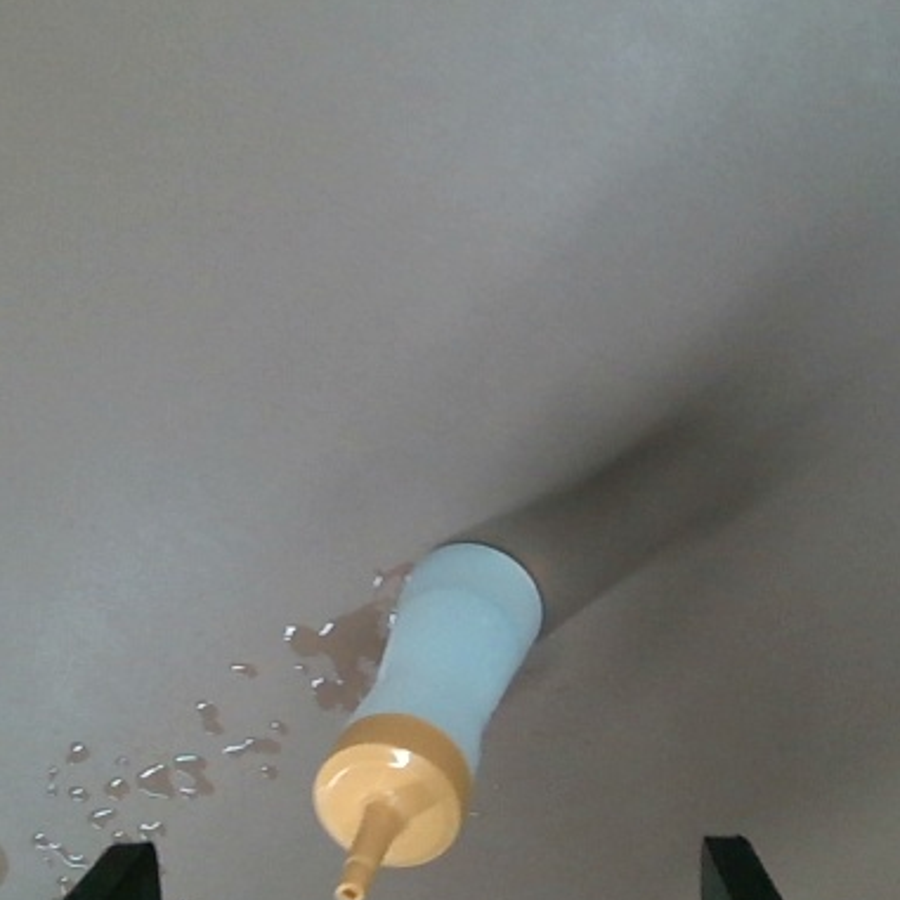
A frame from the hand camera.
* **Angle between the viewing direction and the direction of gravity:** 22 deg
